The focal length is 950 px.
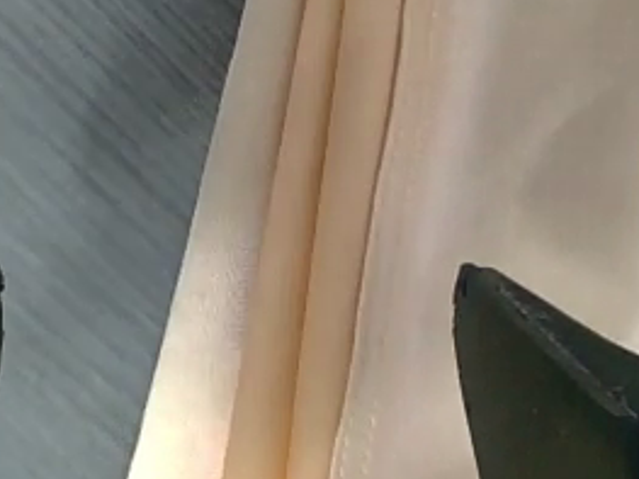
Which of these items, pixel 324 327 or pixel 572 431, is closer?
pixel 572 431

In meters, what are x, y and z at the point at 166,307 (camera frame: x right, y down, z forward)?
(-0.030, 0.013, 0.186)

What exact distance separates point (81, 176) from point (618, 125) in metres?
0.095

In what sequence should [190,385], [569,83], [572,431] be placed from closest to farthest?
[572,431] → [569,83] → [190,385]

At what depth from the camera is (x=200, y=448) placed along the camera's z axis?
0.593 feet

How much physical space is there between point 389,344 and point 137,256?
0.052 meters

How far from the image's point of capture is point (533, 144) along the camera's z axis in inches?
6.27

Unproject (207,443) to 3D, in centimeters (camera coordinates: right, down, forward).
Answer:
(-2.1, 3.8, 18.0)

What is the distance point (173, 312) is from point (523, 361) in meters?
0.077

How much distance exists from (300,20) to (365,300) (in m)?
0.047

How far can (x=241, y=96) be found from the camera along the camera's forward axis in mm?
161

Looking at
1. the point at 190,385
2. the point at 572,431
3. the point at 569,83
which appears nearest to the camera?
the point at 572,431

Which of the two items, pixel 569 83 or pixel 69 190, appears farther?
pixel 69 190

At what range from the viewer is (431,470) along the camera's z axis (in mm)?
171

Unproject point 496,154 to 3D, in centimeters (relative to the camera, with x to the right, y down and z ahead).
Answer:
(2.9, -1.4, 15.9)

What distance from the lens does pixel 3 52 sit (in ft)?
0.554

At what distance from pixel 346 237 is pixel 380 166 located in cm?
1.3

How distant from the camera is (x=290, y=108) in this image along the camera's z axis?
15.7cm

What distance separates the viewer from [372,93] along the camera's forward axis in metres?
0.151

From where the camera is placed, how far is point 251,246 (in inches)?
6.59

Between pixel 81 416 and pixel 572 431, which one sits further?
pixel 81 416

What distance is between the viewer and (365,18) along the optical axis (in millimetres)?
148

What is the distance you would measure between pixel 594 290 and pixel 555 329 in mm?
53
